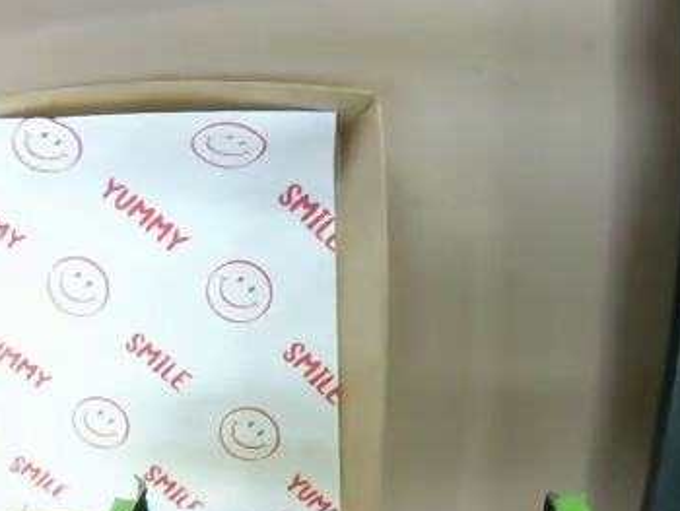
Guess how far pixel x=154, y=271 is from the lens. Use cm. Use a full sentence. Along the camera's viewing axis, pixel x=154, y=271 is 18.2 cm out.
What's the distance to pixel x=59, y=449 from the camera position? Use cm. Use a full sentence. The image puts pixel x=59, y=449 at a depth of 19.9 cm.
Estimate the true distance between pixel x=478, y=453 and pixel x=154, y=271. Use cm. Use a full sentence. The real-world distance between pixel x=478, y=453 and pixel x=154, y=271 is approximately 10.4 cm.
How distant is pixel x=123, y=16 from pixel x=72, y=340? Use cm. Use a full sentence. The distance from pixel x=72, y=340 to pixel x=123, y=16 is 8.9 cm.
